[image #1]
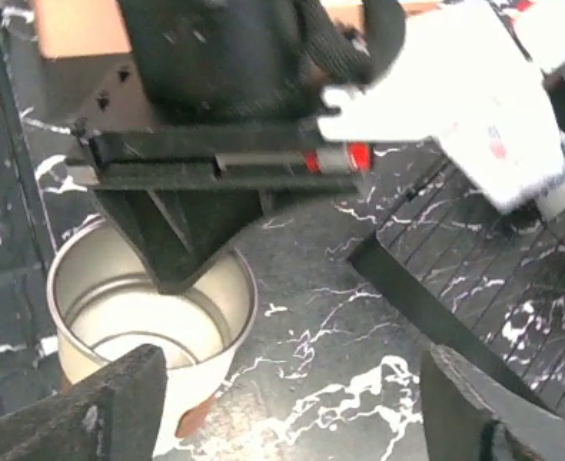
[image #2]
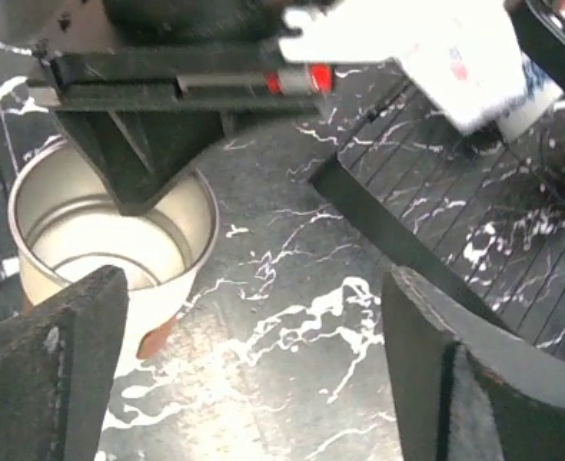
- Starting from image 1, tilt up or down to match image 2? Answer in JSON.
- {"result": "down"}
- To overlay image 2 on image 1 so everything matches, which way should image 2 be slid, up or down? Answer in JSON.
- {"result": "down"}
